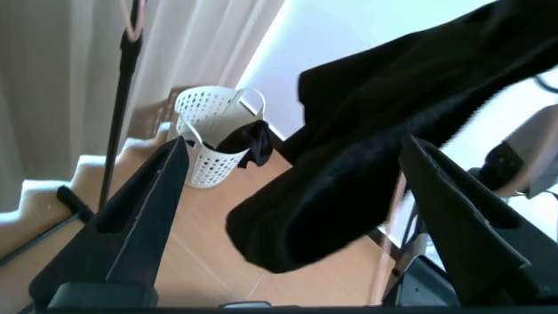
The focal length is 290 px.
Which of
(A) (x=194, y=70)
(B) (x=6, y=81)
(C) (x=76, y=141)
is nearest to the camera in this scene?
(B) (x=6, y=81)

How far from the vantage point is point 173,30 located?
3.084 feet

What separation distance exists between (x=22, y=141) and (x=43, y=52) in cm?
33.9

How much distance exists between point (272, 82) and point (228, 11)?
58.7 cm

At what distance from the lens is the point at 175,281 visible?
3.495 feet

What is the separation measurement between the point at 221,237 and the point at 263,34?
3.382 ft

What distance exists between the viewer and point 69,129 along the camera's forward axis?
863 millimetres

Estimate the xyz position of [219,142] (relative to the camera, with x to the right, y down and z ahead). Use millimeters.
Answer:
(-318, -74, 1532)

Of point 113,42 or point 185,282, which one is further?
point 185,282

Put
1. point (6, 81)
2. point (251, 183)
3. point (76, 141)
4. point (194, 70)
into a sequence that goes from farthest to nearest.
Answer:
point (251, 183) > point (194, 70) > point (76, 141) > point (6, 81)

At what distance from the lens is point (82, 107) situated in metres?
0.938

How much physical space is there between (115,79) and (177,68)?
0.819 feet

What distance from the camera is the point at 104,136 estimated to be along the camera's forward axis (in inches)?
43.14

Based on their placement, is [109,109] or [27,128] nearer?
[27,128]

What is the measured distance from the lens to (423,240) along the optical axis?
0.479 metres

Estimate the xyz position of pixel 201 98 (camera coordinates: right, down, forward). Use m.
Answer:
(-0.368, -0.277, 1.364)

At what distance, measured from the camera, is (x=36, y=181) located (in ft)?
3.294

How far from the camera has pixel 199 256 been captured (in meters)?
1.167

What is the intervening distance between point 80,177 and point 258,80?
1019 millimetres

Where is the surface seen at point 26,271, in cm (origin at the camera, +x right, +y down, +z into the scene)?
(-78.7, 35.7, 87.8)

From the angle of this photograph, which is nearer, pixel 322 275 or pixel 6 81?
pixel 6 81

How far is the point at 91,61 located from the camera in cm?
83.3

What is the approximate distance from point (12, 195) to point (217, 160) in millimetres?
665
